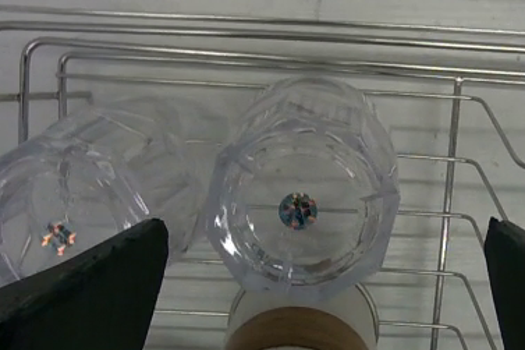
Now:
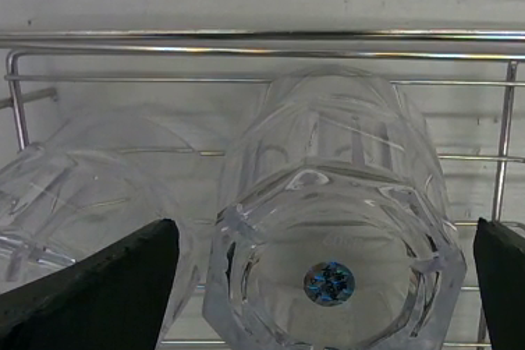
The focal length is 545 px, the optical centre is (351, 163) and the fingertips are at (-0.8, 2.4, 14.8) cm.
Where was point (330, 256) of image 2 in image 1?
[300, 189]
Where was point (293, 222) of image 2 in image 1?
[274, 161]
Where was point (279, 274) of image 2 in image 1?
[261, 201]
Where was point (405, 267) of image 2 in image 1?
[357, 199]
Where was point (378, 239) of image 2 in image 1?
[337, 177]
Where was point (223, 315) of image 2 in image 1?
[217, 231]
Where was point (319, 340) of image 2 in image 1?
[290, 259]
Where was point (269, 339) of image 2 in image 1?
[252, 255]
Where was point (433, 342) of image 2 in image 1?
[376, 260]
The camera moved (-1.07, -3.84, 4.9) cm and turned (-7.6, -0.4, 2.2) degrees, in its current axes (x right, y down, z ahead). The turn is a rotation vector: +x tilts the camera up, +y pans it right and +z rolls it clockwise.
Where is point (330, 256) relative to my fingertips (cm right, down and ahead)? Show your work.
In image 1: (300, 189)
Lens distortion: small
With the camera's turn undone = (300, 189) rotated by (7.6, 0.4, -2.2) degrees = (303, 118)
Shift in y = 118 - 256 = -138 px
Pixels from centre = 118 - 163 = -45 px
Depth = (focal length · move down - pixels from centre · move ahead) / shift = (545 · (-3.84) - (-45) · 4.9) / (-138) = (-2092.8 - (-220.5)) / (-138) = -1872.3 / (-138) = 13.6 cm
Right of the camera = (x - centre x) · depth / focal length = (330 - 351) · 13.6 / 545 = -0.5 cm
Down from the camera = (y - centre y) · depth / focal length = (256 - 163) · 13.6 / 545 = 2.3 cm
From the fingertips = (right, down, depth) - fingertips = (-0.5, 2.3, 13.6) - (-0.8, 2.4, 14.8) = (0.3, -0.1, -1.2) cm
Would closing now pinch that exact spot? yes
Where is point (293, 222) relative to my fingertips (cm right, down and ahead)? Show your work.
In image 1: (274, 161)
Lens distortion: small
With the camera's turn undone = (274, 161) rotated by (7.6, 0.4, -2.2) degrees = (276, 91)
Shift in y = 91 - 222 = -131 px
Pixels from centre = 91 - 163 = -72 px
Depth = (focal length · move down - pixels from centre · move ahead) / shift = (545 · (-3.84) - (-72) · 4.9) / (-131) = (-2092.8 - (-352.8)) / (-131) = -1740 / (-131) = 13.3 cm
Right of the camera = (x - centre x) · depth / focal length = (293 - 351) · 13.3 / 545 = -1.4 cm
Down from the camera = (y - centre y) · depth / focal length = (222 - 163) · 13.3 / 545 = 1.4 cm
From the fingertips = (right, down, depth) - fingertips = (-1.4, 1.4, 13.3) - (-0.8, 2.4, 14.8) = (-0.6, -1.0, -1.5) cm
Would closing now pinch that exact spot? maybe
